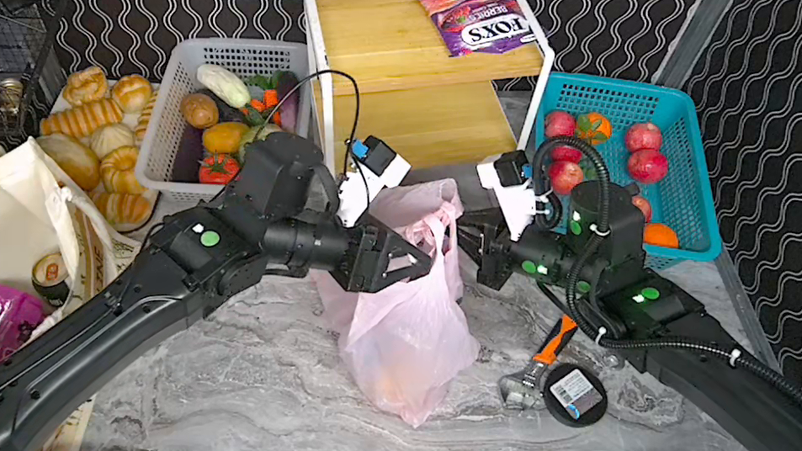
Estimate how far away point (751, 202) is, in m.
0.989
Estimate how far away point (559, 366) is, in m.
0.885
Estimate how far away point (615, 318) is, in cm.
59.4
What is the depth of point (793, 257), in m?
0.904
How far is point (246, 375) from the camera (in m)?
0.890
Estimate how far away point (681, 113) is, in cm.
108.1
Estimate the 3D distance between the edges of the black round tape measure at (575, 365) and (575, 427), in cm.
8.0
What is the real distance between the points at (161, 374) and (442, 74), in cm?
56.8
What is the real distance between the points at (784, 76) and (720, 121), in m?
0.173
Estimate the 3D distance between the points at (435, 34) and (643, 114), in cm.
52.0
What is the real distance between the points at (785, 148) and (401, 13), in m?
0.599
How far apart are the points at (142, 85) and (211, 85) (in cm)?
13.9
